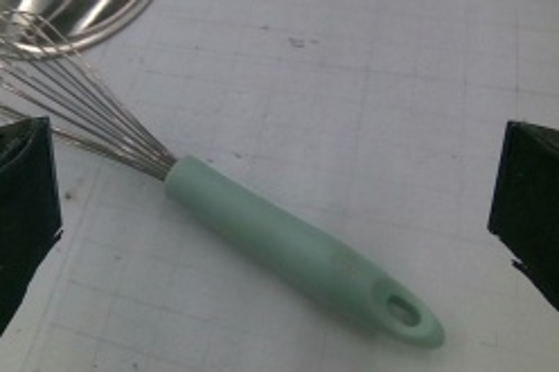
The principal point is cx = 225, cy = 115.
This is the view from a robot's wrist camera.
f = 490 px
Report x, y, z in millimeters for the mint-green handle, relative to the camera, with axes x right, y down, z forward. (33, 57, 197)
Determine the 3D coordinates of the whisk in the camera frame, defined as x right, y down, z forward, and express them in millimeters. (-118, -22, 292)
